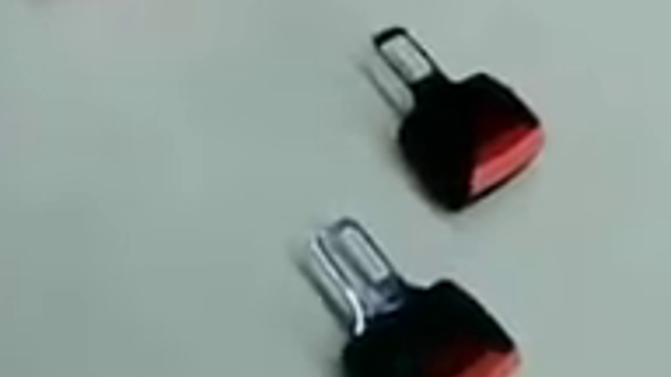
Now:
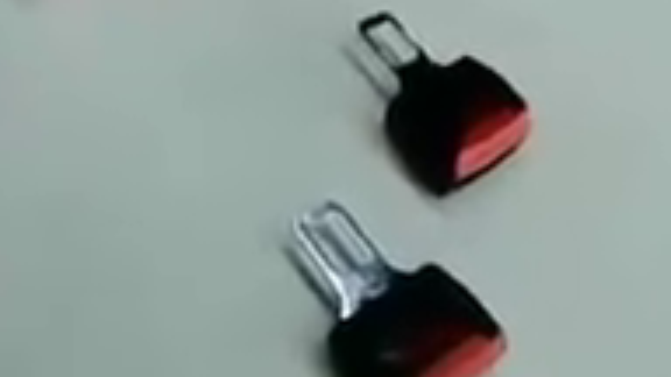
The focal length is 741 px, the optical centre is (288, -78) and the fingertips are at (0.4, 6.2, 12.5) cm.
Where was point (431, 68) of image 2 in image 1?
[445, 84]
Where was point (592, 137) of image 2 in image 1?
[602, 150]
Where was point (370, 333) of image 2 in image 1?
[385, 349]
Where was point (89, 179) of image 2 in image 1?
[102, 190]
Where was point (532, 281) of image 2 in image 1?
[545, 296]
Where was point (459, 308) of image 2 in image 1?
[474, 325]
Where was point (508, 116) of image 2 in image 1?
[521, 133]
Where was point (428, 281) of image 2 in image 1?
[442, 296]
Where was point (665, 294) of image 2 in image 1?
out of view
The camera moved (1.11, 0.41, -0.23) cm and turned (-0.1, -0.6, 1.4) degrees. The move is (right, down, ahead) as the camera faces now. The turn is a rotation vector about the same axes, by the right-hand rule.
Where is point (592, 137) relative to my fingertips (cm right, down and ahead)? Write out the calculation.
Match in image 1: (602, 150)
Lens distortion: too large to triangulate
Estimated depth ≈ 31.2 cm
Right of the camera ≈ 14.0 cm
Down from the camera ≈ 10.0 cm
From the fingertips = (right, down, depth) - fingertips = (14.0, 10.0, 31.2) - (0.4, 6.2, 12.5) = (13.6, 3.8, 18.7) cm
Would the fingertips close on that exact spot? no
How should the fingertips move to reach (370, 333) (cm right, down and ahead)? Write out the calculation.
Match in image 1: (385, 349)
Lens distortion: too large to triangulate
Estimated depth ≈ 21.7 cm
Right of the camera ≈ 2.7 cm
Down from the camera ≈ 13.6 cm
From the fingertips = (right, down, depth) - fingertips = (2.7, 13.6, 21.7) - (0.4, 6.2, 12.5) = (2.3, 7.4, 9.2) cm
Would the fingertips close on that exact spot? no
